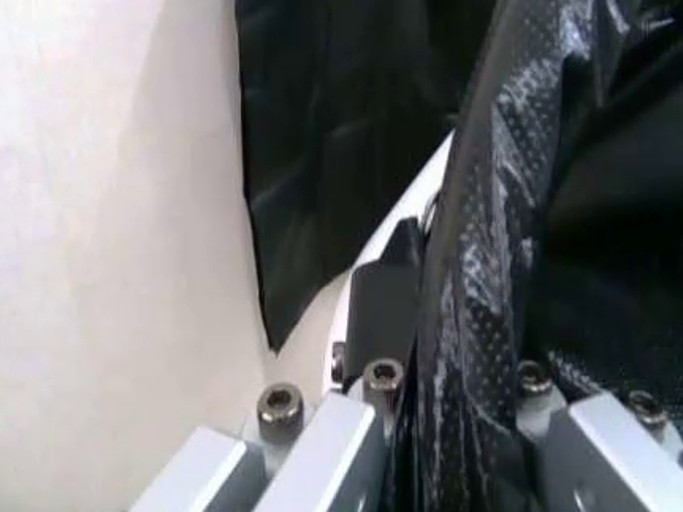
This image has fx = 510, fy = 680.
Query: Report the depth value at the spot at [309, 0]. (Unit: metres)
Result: 0.358 m
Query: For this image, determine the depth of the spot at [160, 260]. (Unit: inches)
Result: 17.5 in
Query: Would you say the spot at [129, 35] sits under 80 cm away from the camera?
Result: yes
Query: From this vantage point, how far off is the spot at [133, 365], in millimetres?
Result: 475 mm
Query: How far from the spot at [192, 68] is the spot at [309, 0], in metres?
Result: 0.101 m
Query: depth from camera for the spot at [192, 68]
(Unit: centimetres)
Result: 39.4 cm
